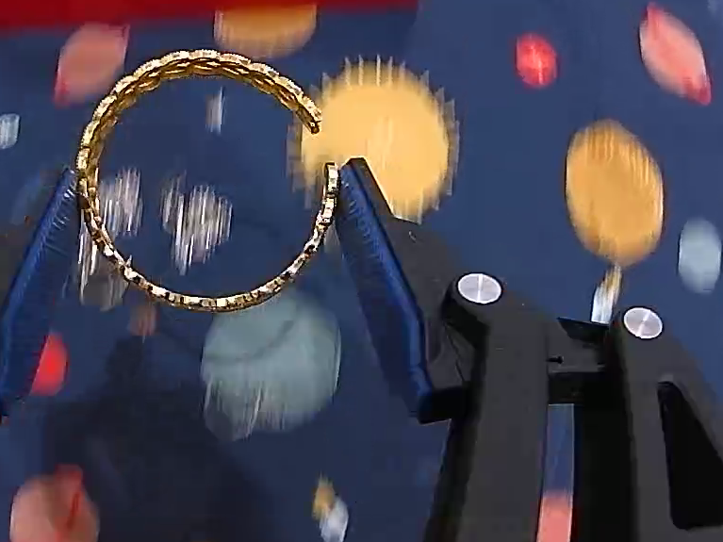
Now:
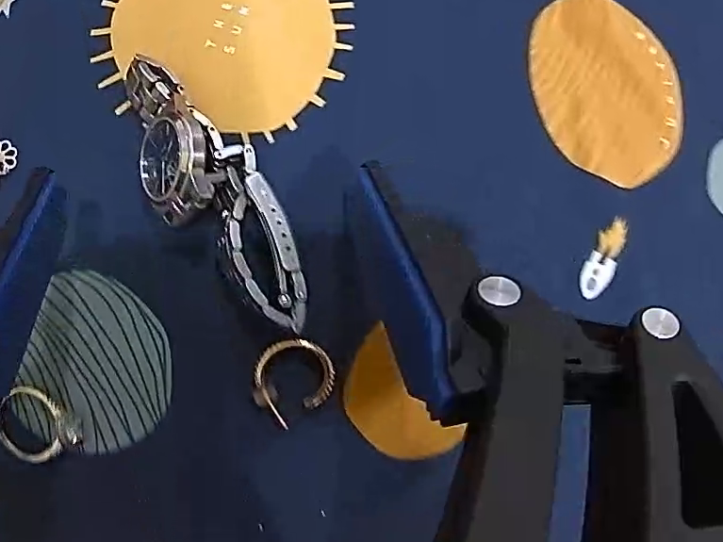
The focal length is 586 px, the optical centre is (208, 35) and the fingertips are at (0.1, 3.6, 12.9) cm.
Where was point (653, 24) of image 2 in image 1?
[650, 148]
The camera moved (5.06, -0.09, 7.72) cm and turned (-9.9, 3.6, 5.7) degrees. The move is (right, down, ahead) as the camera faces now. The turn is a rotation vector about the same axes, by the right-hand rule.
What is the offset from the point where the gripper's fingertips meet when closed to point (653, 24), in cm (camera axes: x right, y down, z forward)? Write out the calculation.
Match in image 1: (650, 148)
Lens distortion: too large to triangulate
Depth ≈ 13.5 cm
Right of the camera ≈ 13.0 cm
Down from the camera ≈ -0.3 cm
From the fingertips = (right, down, depth) - fingertips = (13.0, -0.3, 13.5) - (0.1, 3.6, 12.9) = (12.9, -3.9, 0.6) cm
Between the fingers? no
